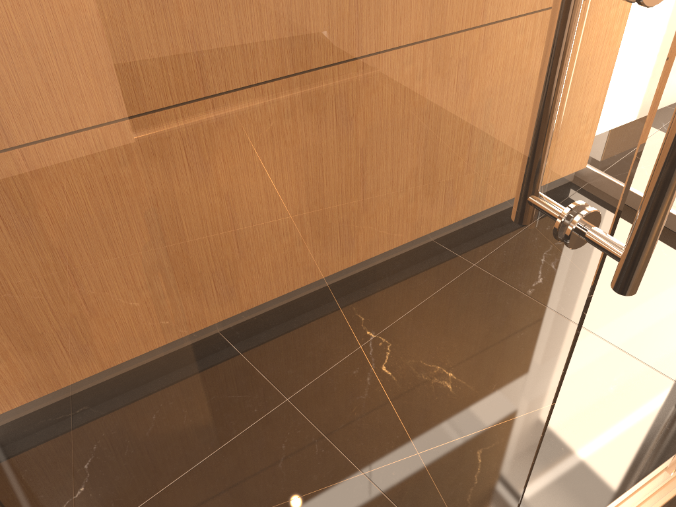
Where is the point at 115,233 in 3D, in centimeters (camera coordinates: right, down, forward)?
(-12, -1, 33)

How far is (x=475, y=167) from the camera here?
46 cm

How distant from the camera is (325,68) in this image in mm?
340

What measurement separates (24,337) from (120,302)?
54 mm

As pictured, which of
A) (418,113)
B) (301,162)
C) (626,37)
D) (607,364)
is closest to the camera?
(301,162)

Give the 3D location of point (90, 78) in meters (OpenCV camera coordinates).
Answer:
(-0.12, -0.08, 0.28)

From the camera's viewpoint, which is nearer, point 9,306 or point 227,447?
point 9,306

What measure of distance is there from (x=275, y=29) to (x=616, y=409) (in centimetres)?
194

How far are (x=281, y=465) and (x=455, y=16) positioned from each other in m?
0.41

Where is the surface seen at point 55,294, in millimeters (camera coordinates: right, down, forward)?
(-158, 23, 327)

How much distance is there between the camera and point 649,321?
2.19 metres

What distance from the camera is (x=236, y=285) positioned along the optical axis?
1.30 ft

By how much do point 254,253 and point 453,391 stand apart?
1.19 ft

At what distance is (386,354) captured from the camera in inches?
21.3

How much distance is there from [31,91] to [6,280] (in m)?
0.10

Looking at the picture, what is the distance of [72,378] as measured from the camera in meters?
0.37

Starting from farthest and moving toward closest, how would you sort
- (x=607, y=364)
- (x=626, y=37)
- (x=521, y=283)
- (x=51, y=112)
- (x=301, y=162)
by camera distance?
(x=607, y=364), (x=521, y=283), (x=626, y=37), (x=301, y=162), (x=51, y=112)

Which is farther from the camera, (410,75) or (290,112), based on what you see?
(410,75)

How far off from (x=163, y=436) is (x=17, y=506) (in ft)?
0.34

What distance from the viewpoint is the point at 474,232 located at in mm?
510

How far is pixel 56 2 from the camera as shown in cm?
25

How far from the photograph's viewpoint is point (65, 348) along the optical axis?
0.35 meters

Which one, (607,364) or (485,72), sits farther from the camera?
(607,364)
